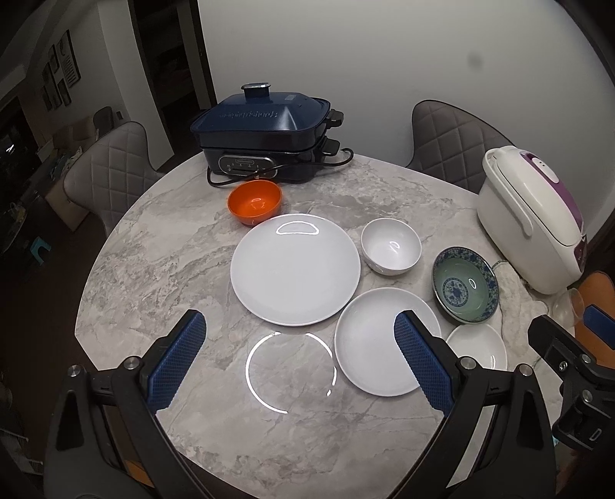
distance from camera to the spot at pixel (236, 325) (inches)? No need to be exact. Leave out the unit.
14
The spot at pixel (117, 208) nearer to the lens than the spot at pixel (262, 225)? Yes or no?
No
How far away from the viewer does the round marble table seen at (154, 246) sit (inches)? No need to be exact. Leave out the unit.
18
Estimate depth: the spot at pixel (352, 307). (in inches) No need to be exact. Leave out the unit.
14
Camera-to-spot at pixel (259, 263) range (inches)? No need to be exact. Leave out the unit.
16
